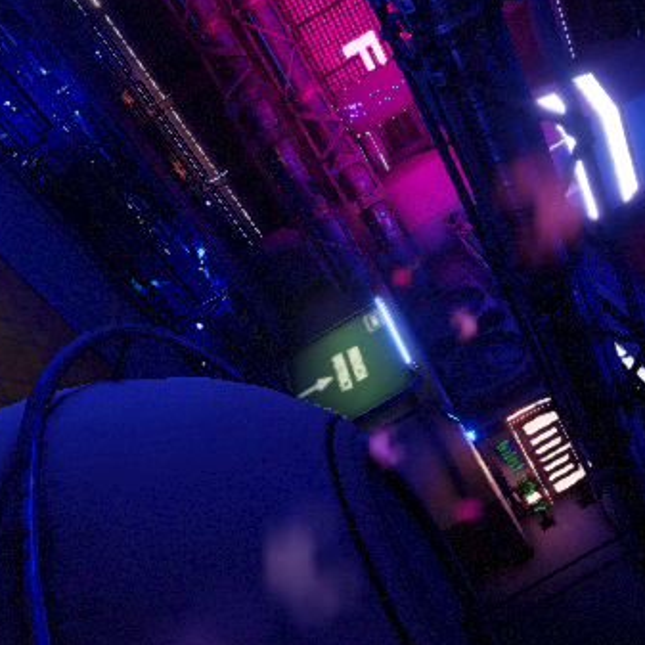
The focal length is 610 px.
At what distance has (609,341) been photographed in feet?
44.8

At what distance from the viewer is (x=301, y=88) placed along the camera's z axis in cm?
3658

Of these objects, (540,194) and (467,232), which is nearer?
(540,194)

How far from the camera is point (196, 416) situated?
5506 mm

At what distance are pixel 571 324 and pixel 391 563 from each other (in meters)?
8.62

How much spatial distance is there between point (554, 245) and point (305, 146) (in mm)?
31806

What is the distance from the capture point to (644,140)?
36.8m

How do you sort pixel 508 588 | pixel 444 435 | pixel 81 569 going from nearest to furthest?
pixel 81 569, pixel 508 588, pixel 444 435

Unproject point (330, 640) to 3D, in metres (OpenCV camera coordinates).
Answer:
(0.07, 2.17, 4.04)

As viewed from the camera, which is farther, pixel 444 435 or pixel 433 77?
pixel 444 435

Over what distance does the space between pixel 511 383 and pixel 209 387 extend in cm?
2085

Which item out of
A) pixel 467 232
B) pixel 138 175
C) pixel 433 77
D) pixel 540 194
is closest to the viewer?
pixel 433 77

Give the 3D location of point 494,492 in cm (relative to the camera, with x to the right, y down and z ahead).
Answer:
(529, 522, 1769)

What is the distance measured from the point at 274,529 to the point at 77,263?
1335 cm

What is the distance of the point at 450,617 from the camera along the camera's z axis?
6.19 m

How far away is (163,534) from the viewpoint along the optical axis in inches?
169

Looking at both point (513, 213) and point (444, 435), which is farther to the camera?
point (444, 435)

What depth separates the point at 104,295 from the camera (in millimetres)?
16603

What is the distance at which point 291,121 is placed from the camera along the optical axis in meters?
40.1

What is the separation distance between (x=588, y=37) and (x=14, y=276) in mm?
47266

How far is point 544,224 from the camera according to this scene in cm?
1091

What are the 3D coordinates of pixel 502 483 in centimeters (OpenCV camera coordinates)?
(565, 505, 1810)

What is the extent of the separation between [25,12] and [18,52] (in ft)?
9.23
